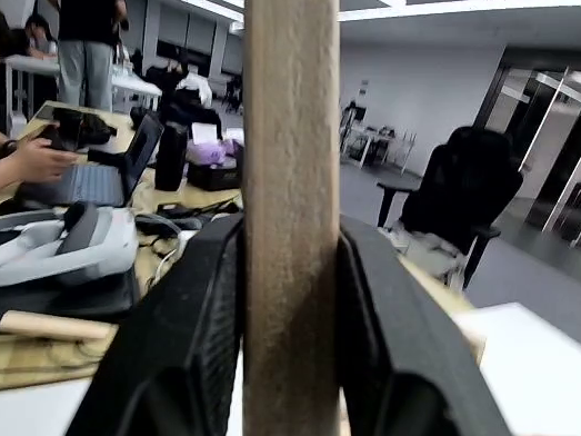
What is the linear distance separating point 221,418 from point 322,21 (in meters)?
0.088

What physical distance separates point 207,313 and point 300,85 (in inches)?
2.15

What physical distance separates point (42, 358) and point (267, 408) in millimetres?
506

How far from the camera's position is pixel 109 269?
54.6 cm

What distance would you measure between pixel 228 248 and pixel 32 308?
0.561 meters

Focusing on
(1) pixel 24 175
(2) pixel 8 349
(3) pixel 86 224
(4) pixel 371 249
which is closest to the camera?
(4) pixel 371 249

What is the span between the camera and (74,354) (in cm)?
46.4

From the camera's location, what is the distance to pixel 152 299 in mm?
62

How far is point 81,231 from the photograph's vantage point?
527 millimetres

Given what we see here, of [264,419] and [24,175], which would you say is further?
[24,175]

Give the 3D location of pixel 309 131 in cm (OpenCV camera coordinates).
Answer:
(0.4, -2.0, 7.8)

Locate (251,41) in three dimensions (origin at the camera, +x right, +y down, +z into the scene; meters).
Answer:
(-0.009, -0.042, 0.079)

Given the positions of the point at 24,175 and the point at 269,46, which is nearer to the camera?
the point at 269,46

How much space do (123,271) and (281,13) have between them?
593 millimetres

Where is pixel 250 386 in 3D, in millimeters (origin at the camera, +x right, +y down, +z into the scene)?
(-9, 39, 78)

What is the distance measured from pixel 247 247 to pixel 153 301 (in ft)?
0.077

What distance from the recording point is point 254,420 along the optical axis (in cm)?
7.8

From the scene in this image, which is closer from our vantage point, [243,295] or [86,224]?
[243,295]

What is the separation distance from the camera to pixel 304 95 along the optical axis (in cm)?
7.8

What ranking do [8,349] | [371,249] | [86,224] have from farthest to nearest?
1. [86,224]
2. [8,349]
3. [371,249]

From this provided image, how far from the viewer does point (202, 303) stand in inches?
2.38

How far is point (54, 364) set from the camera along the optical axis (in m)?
0.442

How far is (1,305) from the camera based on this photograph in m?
0.476
